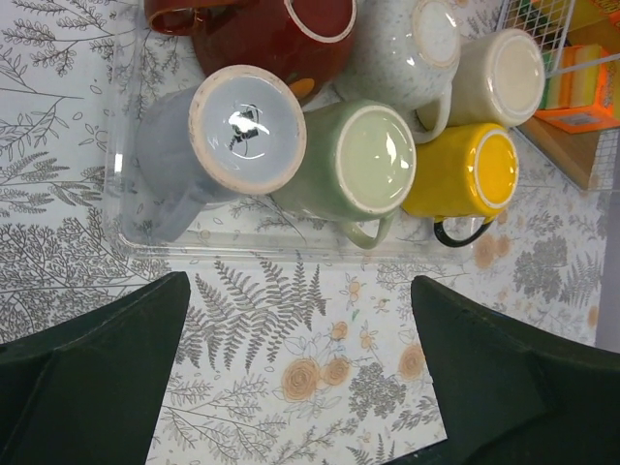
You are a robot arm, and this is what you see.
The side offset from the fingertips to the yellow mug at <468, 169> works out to 138 mm right.
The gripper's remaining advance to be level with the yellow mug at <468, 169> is 162 mm.
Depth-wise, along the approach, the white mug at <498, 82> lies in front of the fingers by 225 mm.
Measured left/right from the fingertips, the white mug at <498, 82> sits 167 mm right.
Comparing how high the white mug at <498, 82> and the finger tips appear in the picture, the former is higher.
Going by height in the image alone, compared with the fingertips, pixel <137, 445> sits lower.
